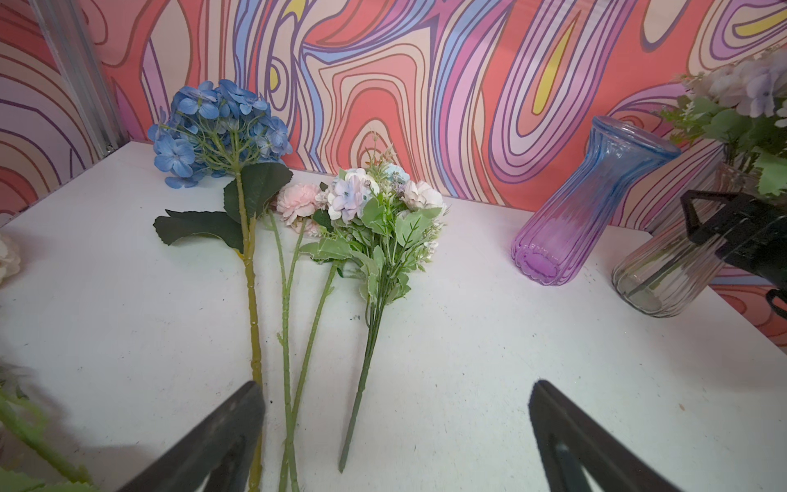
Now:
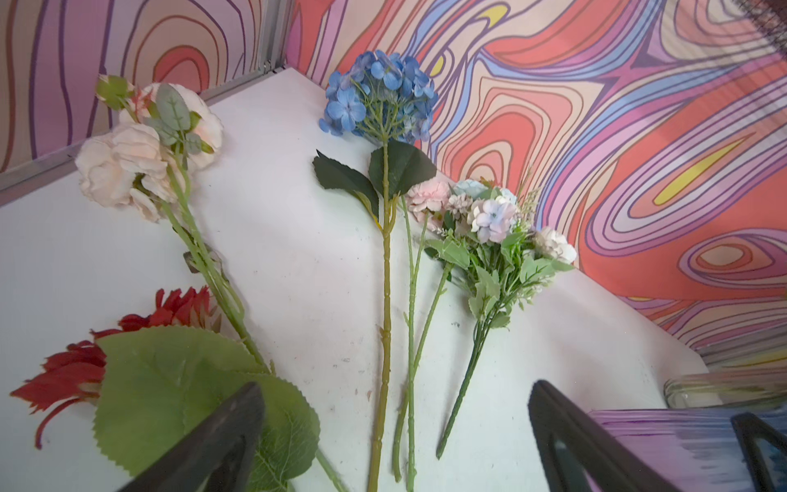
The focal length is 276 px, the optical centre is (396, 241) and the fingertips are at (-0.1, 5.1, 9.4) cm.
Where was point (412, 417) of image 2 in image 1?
[298, 444]
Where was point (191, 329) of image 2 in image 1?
out of view
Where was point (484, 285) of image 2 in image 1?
[367, 266]
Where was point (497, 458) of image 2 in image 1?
[420, 434]
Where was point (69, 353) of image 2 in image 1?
out of view
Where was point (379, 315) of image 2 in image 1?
[249, 348]
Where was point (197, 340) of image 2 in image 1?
out of view
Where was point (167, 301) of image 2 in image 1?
out of view
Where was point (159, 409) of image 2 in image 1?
out of view
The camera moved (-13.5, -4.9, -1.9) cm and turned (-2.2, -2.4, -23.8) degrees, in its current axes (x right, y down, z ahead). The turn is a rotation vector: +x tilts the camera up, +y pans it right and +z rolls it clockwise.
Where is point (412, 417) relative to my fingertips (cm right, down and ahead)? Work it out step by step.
In image 1: (298, 444)
Lens distortion: small
Corrected for the turn = (298, 444) rotated by (2.2, 2.4, 23.8) degrees = (245, 373)
Parallax in x = 245 - 412 = -167 px
Pixels from centre = 245 - 396 = -151 px
Depth = (focal length × move right - pixels from centre × move ahead) / parallax = (276 × (-13.5) - (-151) × (-1.9)) / (-167) = (-3726 - 286.9) / (-167) = -4012.9 / (-167) = 24.0 cm
Right of the camera ≈ 1.4 cm
Down from the camera ≈ 14.3 cm
From the fingertips = (right, down, depth) - fingertips = (1.4, 14.3, 24.0) - (-0.1, 5.1, 9.4) = (1.5, 9.2, 14.6) cm
If I closed now, would that point be between the fingertips? no
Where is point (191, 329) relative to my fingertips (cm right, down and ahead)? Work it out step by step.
In image 1: out of view, so can't triangulate
Depth by eye ≈ 15.4 cm
Right of the camera ≈ -11.5 cm
Down from the camera ≈ 4.6 cm
From the fingertips = (right, down, depth) - fingertips = (-11.5, 4.6, 15.4) - (-0.1, 5.1, 9.4) = (-11.4, -0.5, 6.0) cm
If I closed now, would that point be between the fingertips? no
